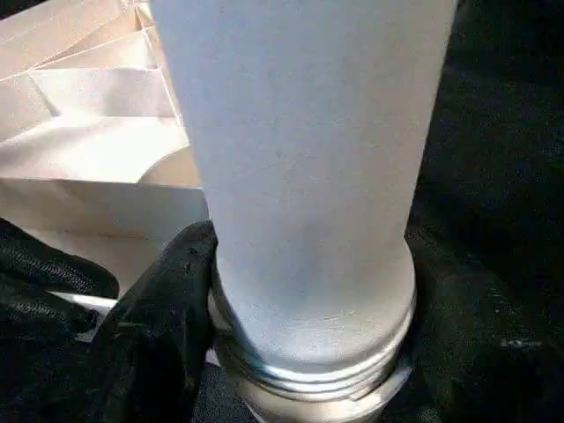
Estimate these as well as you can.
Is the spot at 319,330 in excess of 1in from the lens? Yes.
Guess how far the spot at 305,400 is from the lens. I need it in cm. 8.2cm.
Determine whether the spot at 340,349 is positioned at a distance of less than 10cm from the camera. Yes.
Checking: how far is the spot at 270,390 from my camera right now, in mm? 83mm.
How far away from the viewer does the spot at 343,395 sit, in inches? 3.2in.
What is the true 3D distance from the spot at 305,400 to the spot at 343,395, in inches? 0.4in.
